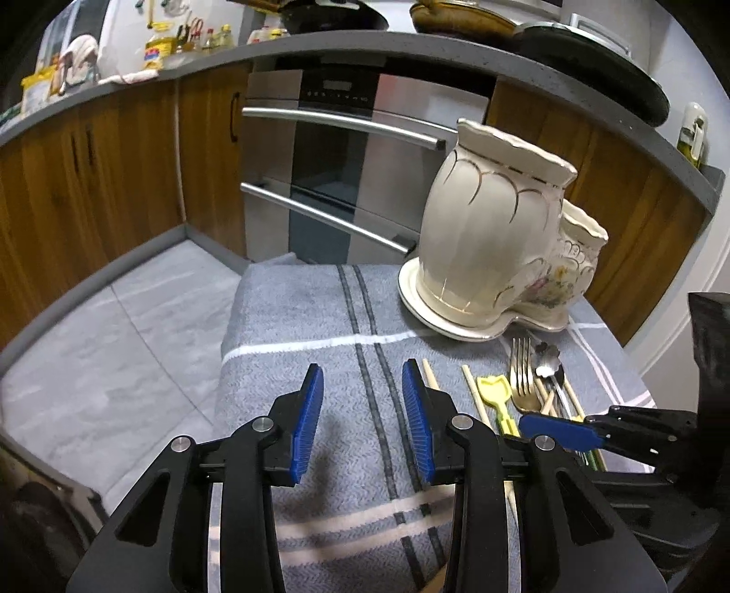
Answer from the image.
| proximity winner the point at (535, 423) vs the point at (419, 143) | point at (535, 423) |
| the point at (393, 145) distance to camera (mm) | 452 |
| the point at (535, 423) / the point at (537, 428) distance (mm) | 4 |
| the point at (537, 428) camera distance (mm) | 140 |
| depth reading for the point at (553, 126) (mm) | 293 |
